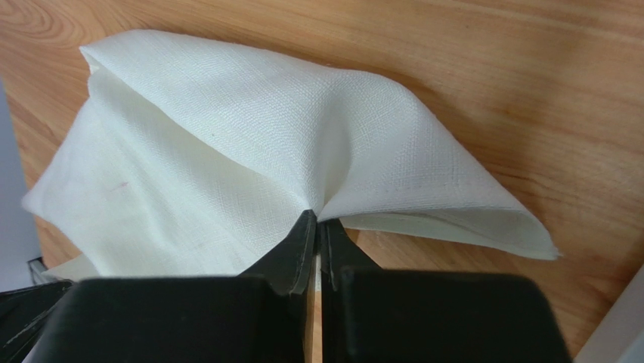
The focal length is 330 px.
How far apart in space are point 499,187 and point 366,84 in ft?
0.200

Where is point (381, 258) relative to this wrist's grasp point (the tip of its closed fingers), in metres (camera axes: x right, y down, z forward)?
(0.031, 0.020, 0.007)

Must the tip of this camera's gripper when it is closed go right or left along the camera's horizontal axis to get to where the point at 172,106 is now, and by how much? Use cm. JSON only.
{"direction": "left", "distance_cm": 7.5}

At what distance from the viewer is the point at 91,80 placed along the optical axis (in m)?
0.205

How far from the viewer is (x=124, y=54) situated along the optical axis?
0.183m

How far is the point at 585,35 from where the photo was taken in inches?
3.75

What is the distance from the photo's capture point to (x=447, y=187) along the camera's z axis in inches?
4.54

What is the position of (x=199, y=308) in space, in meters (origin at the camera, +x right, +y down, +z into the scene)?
(-0.012, 0.013, 0.032)

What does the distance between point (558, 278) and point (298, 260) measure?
97 millimetres

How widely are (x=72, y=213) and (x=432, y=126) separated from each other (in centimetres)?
28.2

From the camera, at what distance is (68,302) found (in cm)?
3.4

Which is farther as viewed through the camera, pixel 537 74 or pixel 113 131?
pixel 113 131

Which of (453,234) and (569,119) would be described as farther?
(453,234)

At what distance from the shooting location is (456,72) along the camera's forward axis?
117 millimetres

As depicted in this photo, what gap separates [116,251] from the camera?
0.827 ft

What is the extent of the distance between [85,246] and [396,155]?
0.866 ft

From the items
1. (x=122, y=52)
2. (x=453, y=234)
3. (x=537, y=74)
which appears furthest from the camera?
(x=122, y=52)

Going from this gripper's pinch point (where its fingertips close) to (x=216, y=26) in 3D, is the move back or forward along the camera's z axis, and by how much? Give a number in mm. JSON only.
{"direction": "forward", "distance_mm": 25}

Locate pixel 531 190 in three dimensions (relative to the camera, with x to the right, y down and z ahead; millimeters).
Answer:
(75, 4, 114)

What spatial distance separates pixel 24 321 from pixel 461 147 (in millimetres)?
332

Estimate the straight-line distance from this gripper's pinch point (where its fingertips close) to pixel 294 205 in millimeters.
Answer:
20

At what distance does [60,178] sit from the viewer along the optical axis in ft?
0.857

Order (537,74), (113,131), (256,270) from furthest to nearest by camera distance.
(113,131) > (537,74) > (256,270)

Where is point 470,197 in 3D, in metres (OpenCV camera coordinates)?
(0.052, 0.006, 0.112)

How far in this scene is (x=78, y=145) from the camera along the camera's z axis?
0.240 m

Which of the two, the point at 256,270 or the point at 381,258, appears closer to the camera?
the point at 256,270

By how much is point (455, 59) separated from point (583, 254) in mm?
80
